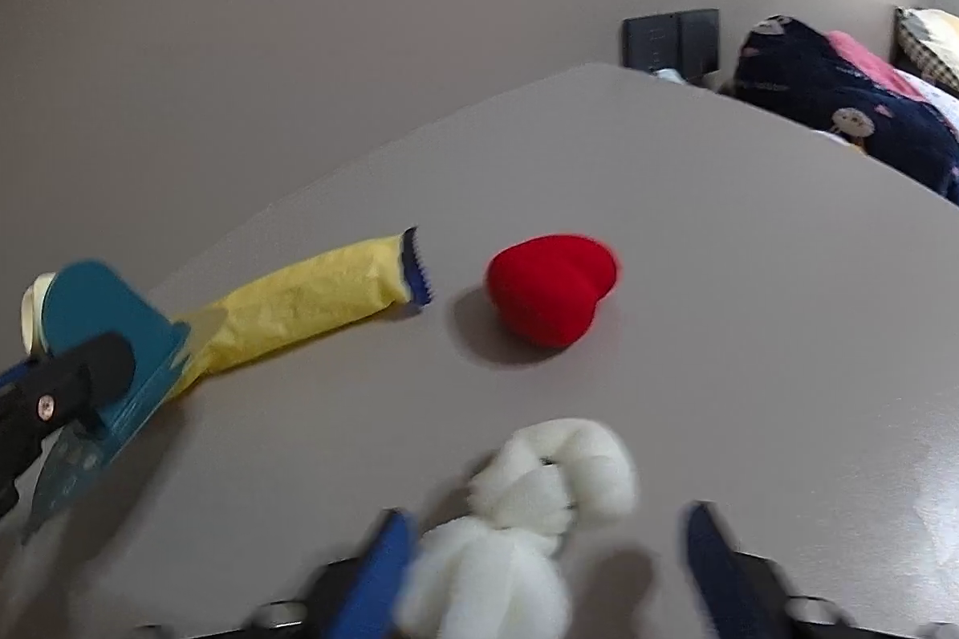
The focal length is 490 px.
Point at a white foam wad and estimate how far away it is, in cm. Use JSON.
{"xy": [515, 574], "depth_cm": 10.3}
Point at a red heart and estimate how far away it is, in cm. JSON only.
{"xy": [551, 289], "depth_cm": 16.0}
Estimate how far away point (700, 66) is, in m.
0.460
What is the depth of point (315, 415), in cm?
16.4
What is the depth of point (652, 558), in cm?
12.7
